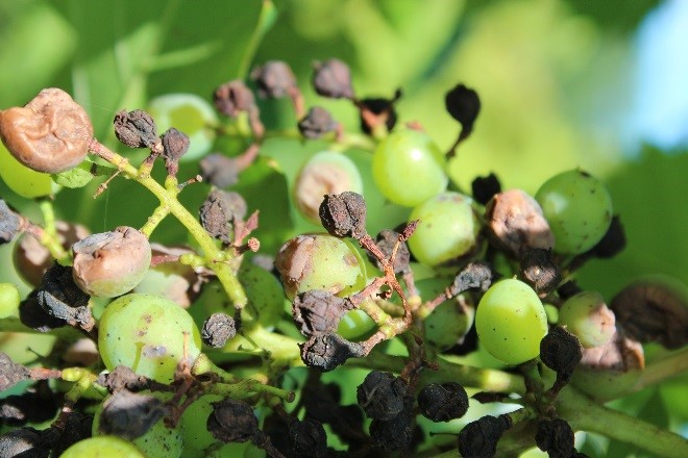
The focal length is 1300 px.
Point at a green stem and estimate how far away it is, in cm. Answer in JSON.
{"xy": [185, 220], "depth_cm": 17.6}
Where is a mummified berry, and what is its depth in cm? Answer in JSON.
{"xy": [111, 261], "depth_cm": 16.7}
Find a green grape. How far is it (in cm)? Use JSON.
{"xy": [147, 335], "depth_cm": 17.6}
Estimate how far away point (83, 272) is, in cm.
16.8
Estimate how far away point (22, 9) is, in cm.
23.1
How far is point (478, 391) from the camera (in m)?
0.193
